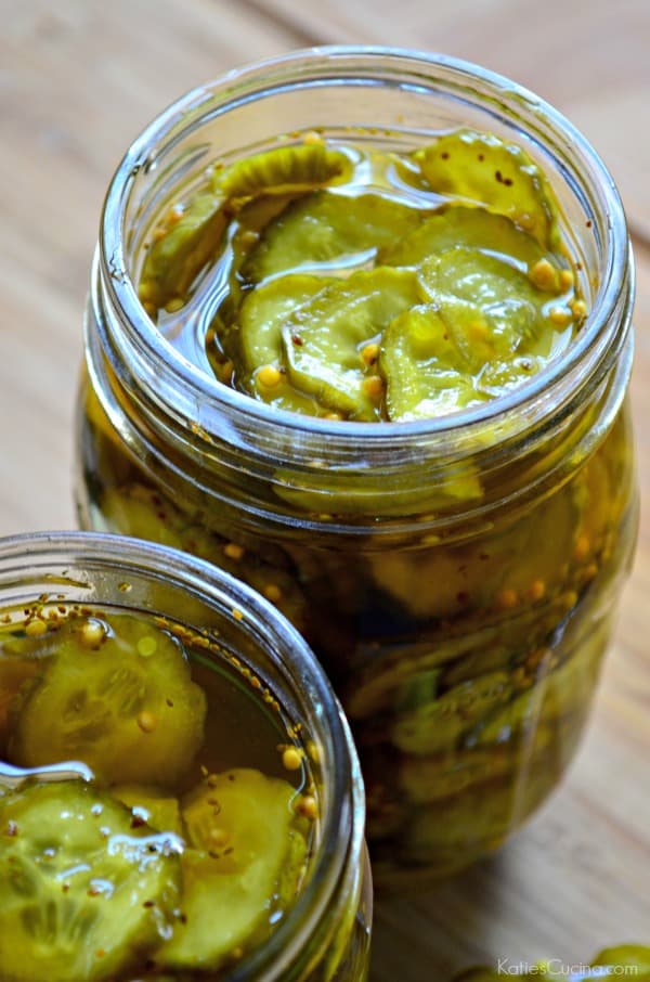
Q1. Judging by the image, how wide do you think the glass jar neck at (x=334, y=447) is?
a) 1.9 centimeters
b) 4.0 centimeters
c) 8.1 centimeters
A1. c

